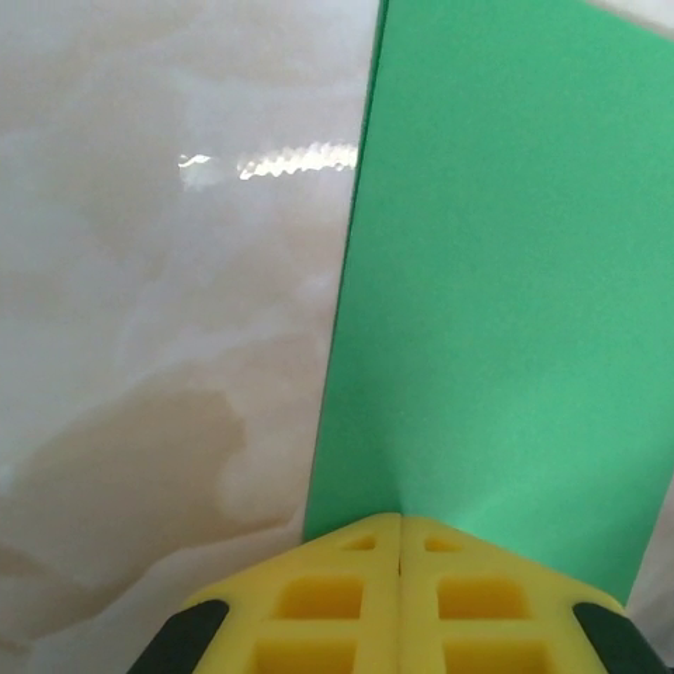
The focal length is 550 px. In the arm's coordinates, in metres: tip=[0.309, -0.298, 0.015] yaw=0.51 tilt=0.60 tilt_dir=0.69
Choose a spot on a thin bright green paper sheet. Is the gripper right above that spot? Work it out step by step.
Thin bright green paper sheet: at (569, 172)
Going straight down, the gripper lands at: (398, 540)
Gap right in the picture ≈ 0.032 m
Gap up in the picture ≈ 0.059 m
Picture right, in the arm's axes = (cos(yaw), sin(yaw)) = (cos(0.51), sin(0.51)) = (0.873, 0.488)
Picture up, in the arm's axes = (-sin(yaw), cos(yaw)) = (-0.488, 0.873)
Move = gap right × picture right + gap up × picture up = 0.032 × (0.873, 0.488) + 0.059 × (-0.488, 0.873) = (-0.001, 0.067) m
Goal = tip + move = (0.309, -0.298) + (-0.001, 0.067) = (0.308, -0.231) m
Distance to move = √((-0.001)² + 0.067²) = 0.067 m
Lined up (within 0.02 m)? 0.067 ≥ 0.02, so no
